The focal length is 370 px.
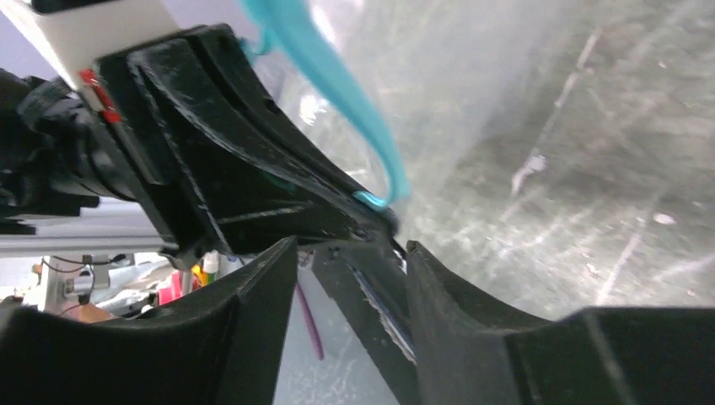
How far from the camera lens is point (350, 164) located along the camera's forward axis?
0.449m

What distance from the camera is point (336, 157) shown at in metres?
0.478

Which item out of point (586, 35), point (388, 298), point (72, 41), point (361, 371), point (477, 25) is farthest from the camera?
point (361, 371)

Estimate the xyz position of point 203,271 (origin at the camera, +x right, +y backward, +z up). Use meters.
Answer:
(-0.443, -1.005, -0.194)

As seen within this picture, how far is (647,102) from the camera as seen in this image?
0.649 feet

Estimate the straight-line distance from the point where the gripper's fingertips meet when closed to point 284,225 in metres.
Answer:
0.041

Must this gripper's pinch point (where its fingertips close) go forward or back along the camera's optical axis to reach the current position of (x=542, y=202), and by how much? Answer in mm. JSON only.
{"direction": "forward", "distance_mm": 96}

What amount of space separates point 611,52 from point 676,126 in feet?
0.191

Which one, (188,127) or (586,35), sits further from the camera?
(586,35)

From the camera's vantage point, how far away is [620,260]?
0.205 meters

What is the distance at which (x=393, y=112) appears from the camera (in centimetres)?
38.4

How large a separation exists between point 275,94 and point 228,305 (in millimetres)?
690

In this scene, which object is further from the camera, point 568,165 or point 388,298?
point 388,298

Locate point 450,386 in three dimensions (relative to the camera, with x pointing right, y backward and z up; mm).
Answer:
(17, -69, -35)

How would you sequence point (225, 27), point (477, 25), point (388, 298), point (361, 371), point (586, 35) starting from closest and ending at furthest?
point (225, 27)
point (586, 35)
point (477, 25)
point (388, 298)
point (361, 371)

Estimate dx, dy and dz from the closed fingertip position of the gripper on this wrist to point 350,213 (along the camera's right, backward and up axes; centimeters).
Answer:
(0.0, -1.3, 1.3)

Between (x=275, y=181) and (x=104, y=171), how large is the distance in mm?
89

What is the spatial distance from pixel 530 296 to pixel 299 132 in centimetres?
19.0

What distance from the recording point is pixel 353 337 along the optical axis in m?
0.416

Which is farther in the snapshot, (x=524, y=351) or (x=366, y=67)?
(x=366, y=67)

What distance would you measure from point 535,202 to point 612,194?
0.155 ft

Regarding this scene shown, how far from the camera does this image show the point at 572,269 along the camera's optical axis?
226 mm

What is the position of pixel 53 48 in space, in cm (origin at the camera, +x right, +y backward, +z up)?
(-11.2, -13.0, 5.5)

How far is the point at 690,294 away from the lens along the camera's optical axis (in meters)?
0.179

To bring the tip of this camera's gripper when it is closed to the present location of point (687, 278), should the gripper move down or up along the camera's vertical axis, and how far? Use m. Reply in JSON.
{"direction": "down", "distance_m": 0.020}

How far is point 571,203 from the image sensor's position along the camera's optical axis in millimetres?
229

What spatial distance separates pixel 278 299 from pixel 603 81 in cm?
22.3
